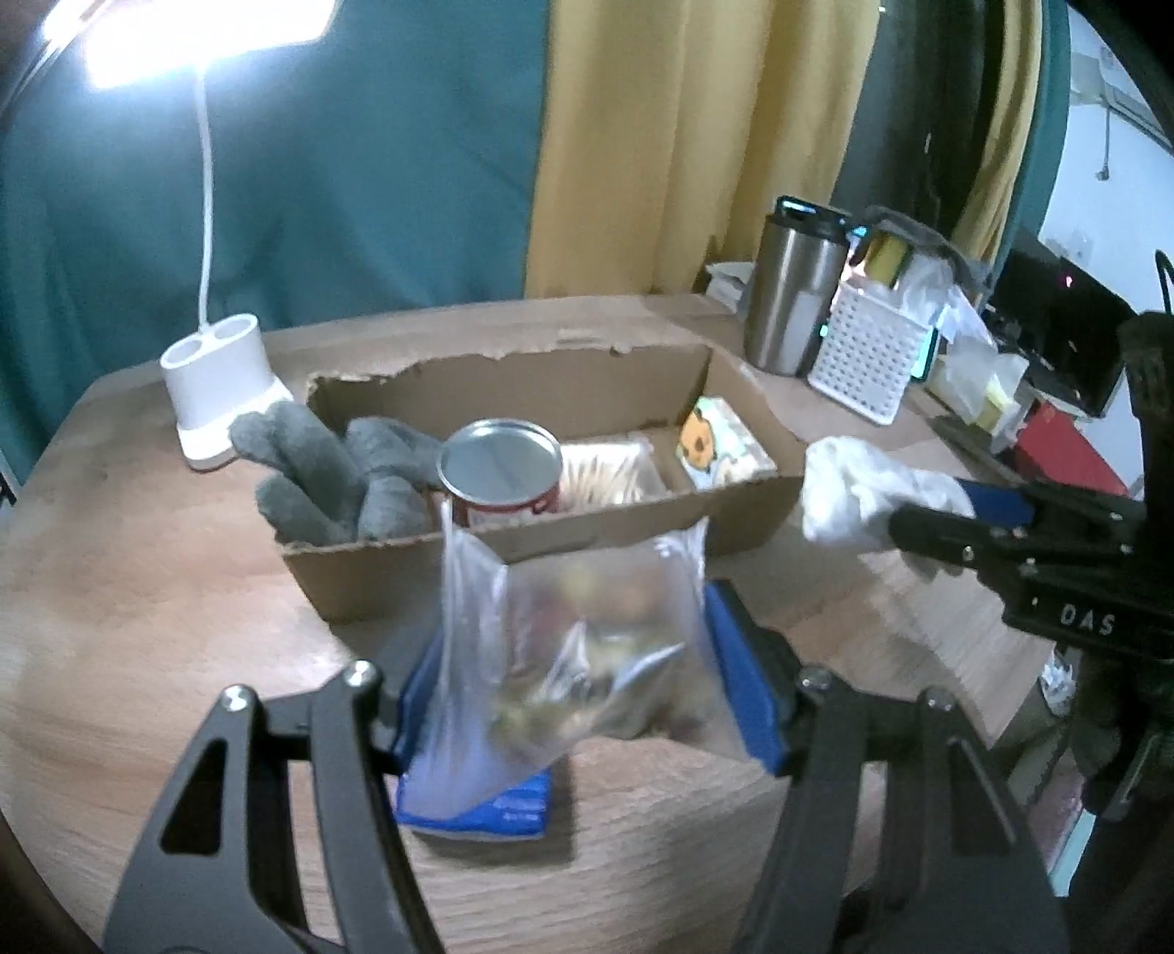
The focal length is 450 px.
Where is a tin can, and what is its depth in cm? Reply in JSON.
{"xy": [499, 465], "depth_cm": 19.4}
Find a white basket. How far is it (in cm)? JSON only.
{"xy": [870, 349], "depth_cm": 34.6}
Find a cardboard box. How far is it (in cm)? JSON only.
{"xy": [580, 392], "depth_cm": 28.2}
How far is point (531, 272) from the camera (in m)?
0.49
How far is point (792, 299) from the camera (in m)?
0.37
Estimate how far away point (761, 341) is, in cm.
41.4
